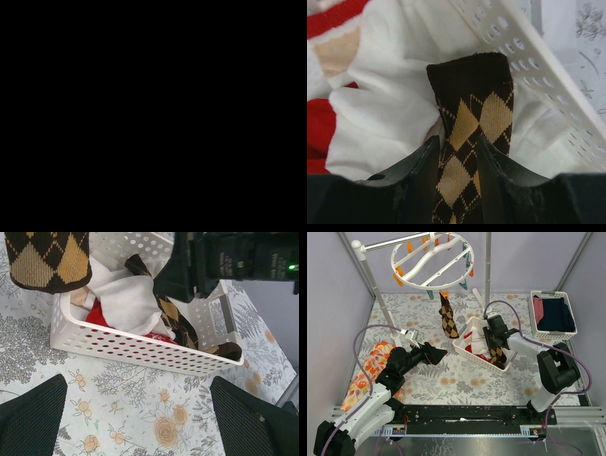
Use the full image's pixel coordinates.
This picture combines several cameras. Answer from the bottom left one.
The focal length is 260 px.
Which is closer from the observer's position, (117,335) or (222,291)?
(117,335)

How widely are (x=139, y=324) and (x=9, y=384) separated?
7.49 inches

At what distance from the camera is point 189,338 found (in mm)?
449

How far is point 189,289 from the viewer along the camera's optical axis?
35.7cm

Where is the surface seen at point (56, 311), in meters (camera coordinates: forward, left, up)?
(0.308, 0.110, 0.038)

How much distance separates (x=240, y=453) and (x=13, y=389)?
0.254m

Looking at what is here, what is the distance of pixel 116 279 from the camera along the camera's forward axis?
41.2cm

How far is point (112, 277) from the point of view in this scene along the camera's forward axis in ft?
1.331

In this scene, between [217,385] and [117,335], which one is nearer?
[217,385]

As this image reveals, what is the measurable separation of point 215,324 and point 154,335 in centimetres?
15.0

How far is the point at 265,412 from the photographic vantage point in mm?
93

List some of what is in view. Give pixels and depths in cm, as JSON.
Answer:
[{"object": "white perforated basket", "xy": [127, 345], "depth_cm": 32.7}]

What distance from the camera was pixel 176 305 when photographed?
0.518 meters

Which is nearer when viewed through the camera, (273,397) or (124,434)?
(124,434)

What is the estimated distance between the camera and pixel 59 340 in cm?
30.4

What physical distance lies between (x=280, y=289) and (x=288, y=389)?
290mm

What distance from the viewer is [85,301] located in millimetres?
373

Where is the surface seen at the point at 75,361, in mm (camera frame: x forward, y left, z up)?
(340, 97, -23)
